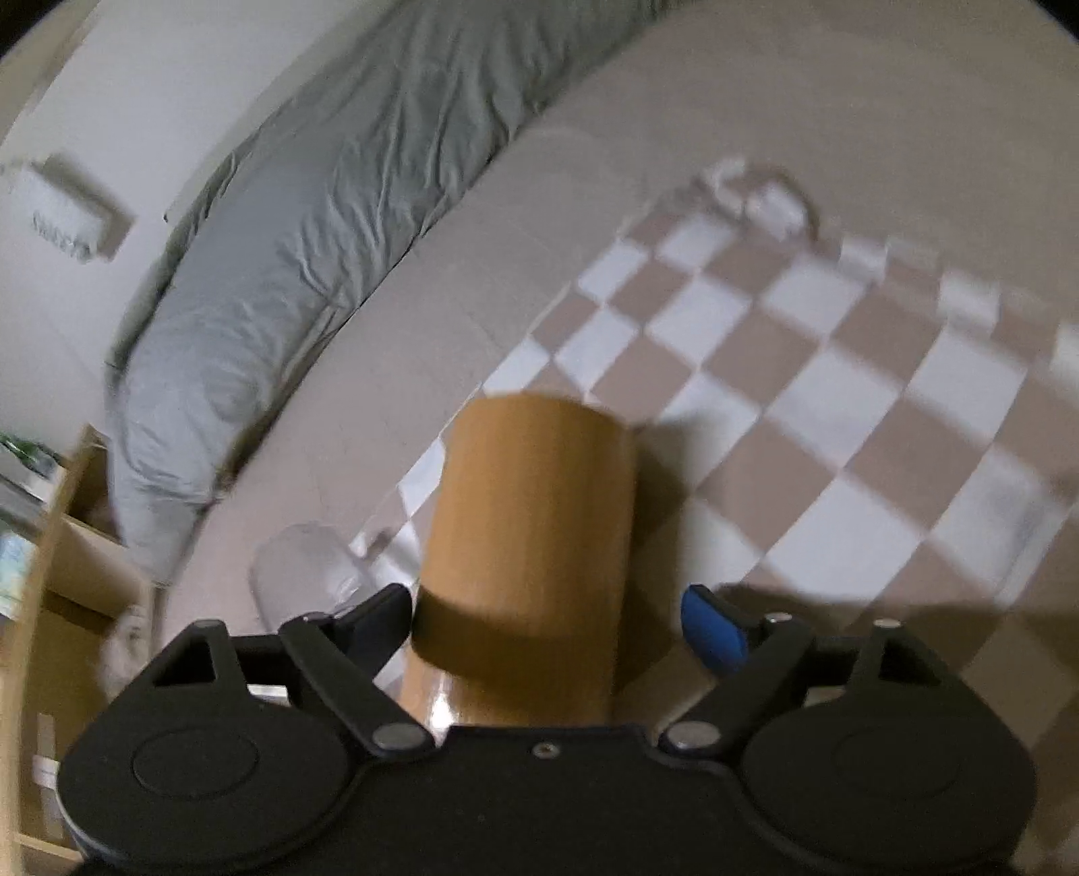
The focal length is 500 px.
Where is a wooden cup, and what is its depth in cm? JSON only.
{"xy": [533, 538], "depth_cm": 12.3}
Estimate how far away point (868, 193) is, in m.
0.26
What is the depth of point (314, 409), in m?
0.64
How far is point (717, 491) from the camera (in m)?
0.17
